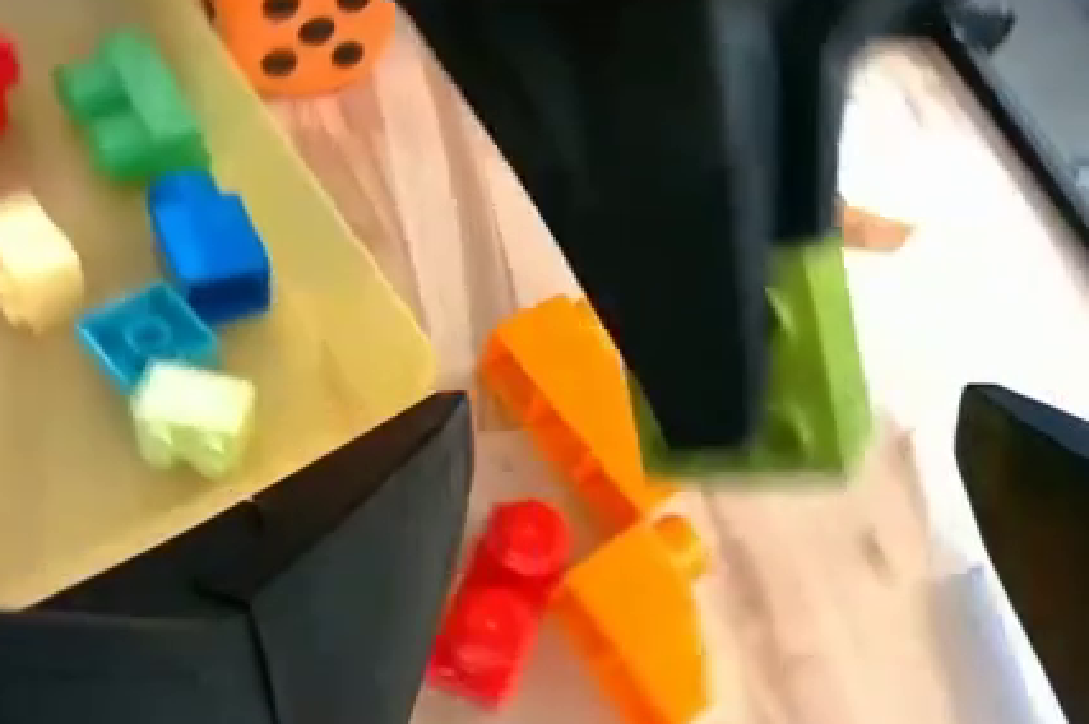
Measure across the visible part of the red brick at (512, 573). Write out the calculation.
Real size ≈ 6.5 cm
Edges: (463, 695), (542, 502)
Size in the image = sqrt((542 - 463)^2 + (695 - 502)^2) = 209 px
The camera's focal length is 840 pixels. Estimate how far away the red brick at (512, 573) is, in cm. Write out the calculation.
Distance from the camera = focal length * real size / size in the image = 840 * 6.5 / 209 = 26.1 cm
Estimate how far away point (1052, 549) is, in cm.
8.7
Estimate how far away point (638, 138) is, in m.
0.103
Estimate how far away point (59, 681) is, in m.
0.042
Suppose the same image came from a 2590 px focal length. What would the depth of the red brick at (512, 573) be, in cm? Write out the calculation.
Distance from the camera = focal length * real size / size in the image = 2590 * 6.5 / 209 = 80.6 cm
